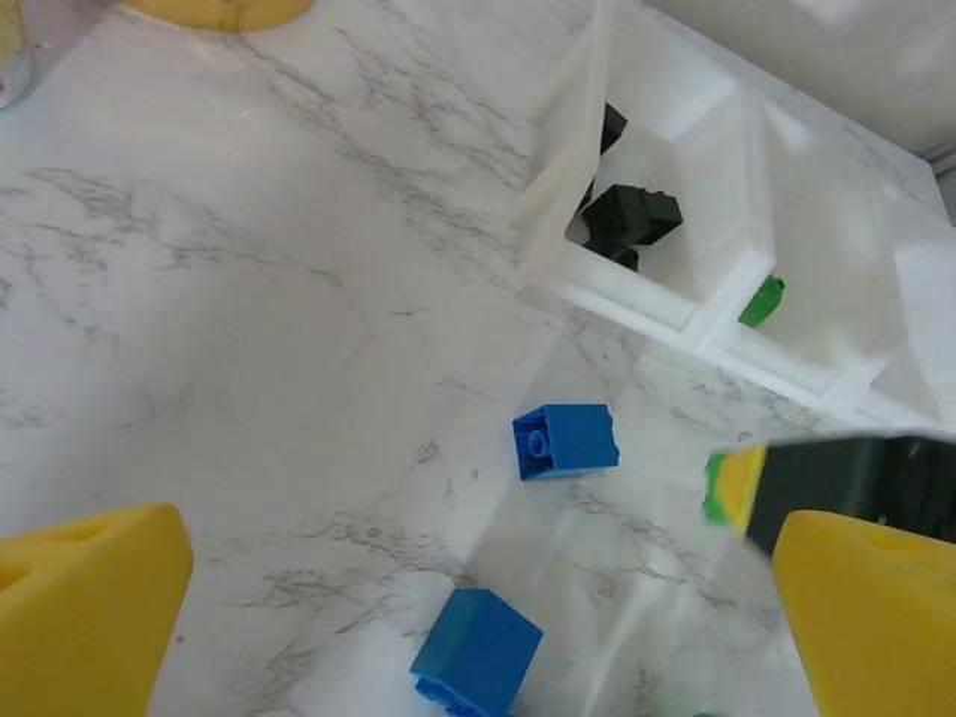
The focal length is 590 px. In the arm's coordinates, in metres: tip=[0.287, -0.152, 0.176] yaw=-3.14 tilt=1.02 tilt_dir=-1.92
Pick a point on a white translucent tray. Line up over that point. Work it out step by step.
White translucent tray: pixel (717, 166)
Where the gripper would land: (280, 575)
Error right in the image ~ 0.219 m
Error up in the image ~ 0.249 m
Image right, in the arm's axes = (cos(yaw), sin(yaw)) = (cos(-3.14), sin(-3.14)) = (-1.000, -0.002)
Image up, in the arm's axes = (-sin(yaw), cos(yaw)) = (0.002, -1.000)
Move = error right * image right + error up * image up = 0.219 * (-1.000, -0.002) + 0.249 * (0.002, -1.000) = (-0.219, -0.249) m
Target = tip + move = (0.287, -0.152) + (-0.219, -0.249) = (0.068, -0.401) m
Length of the move = sqrt((-0.219)**2 + (-0.249)**2) = 0.332 m
Lined up to begin with (within 0.02 m)? 0.332 >= 0.02, so no
